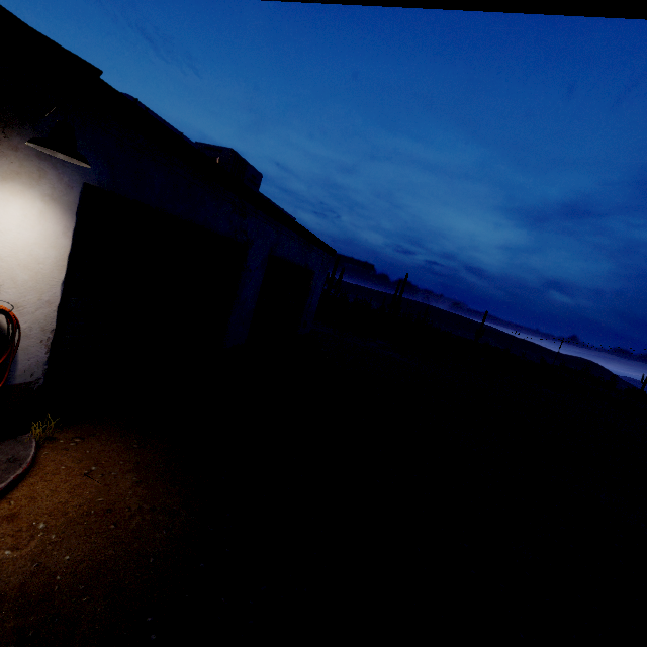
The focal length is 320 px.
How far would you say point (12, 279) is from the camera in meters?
3.28

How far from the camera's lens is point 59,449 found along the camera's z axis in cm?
400

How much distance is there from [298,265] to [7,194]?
7.25 meters

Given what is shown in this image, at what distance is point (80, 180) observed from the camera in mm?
3572

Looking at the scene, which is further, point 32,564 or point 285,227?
point 285,227

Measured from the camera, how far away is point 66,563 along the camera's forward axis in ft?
9.05

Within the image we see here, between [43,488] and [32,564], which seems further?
[43,488]

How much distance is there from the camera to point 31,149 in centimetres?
310

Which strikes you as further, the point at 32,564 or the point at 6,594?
the point at 32,564

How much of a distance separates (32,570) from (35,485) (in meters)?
1.02

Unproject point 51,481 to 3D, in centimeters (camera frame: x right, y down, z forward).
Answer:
(-293, 170, 348)

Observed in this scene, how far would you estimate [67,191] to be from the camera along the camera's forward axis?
11.4 ft

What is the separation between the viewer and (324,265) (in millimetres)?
12125

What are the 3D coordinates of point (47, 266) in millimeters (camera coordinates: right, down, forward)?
(-3020, -624, 3533)

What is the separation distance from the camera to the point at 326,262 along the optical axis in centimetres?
1223

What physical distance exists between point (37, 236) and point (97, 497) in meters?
2.84

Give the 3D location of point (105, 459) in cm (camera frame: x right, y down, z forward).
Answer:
(-276, 172, 410)

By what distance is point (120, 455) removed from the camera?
4262mm

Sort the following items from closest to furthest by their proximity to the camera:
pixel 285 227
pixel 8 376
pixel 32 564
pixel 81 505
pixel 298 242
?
pixel 32 564
pixel 81 505
pixel 8 376
pixel 285 227
pixel 298 242

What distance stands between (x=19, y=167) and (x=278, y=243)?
18.1 ft

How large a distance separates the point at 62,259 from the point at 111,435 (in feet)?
8.24

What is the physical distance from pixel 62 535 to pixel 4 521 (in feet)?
1.69

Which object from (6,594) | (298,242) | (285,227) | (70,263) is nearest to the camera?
(6,594)
